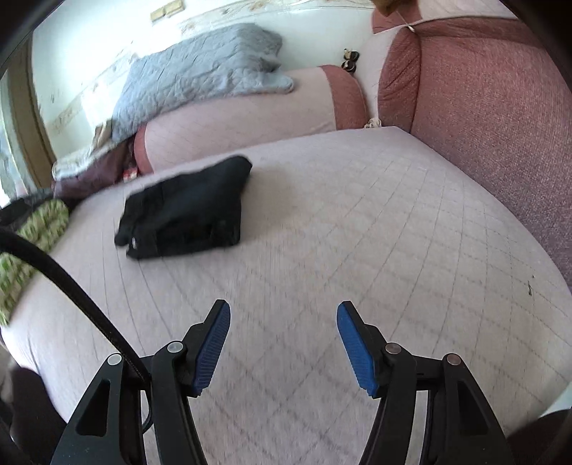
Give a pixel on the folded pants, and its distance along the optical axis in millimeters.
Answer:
(186,211), 237 millimeters

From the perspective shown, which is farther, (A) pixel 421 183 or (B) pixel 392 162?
(B) pixel 392 162

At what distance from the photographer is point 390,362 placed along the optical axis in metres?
0.066

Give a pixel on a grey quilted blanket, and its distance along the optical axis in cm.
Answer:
(200,75), 46.7 cm

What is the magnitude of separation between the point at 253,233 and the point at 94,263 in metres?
0.312

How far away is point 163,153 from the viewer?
2.013ft

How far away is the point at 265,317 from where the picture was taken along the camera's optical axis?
181mm

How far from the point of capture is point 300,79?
508mm

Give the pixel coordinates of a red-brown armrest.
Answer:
(493, 107)

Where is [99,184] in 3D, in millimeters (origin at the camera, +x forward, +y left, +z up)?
(591, 688, 221)

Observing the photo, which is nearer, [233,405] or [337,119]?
[233,405]

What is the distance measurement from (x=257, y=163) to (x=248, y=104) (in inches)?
9.83

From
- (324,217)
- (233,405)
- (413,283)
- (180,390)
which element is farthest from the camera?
(324,217)

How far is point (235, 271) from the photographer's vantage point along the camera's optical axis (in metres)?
0.229

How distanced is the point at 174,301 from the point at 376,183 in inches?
12.24

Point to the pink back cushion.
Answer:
[243,122]

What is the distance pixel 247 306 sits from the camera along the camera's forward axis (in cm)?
19.3

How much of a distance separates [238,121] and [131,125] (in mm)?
423

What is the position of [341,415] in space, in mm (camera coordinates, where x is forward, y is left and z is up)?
(110, -38, -114)

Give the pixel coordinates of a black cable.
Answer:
(64,275)

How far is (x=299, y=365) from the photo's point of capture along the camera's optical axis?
0.144 meters

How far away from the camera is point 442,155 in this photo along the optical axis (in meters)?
0.413
